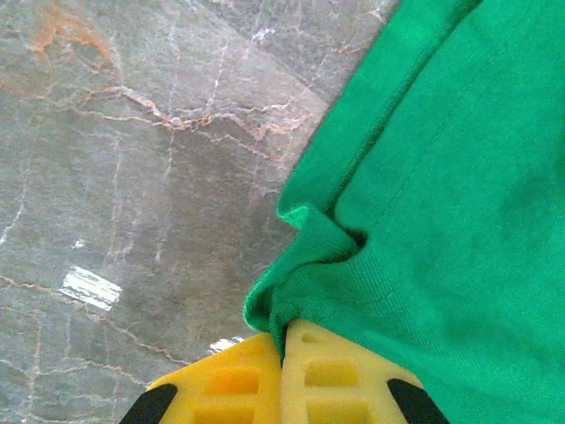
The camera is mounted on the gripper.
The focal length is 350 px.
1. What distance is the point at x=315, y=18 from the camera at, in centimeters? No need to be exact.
roughly 9cm
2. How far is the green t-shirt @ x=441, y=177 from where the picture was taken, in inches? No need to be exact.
roughly 4in
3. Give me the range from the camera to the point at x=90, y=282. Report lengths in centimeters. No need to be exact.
roughly 9cm
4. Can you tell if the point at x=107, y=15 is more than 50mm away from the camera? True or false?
true
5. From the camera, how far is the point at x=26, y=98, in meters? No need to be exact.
roughly 0.08m
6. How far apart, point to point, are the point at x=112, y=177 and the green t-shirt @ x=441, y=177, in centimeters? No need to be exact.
roughly 9cm
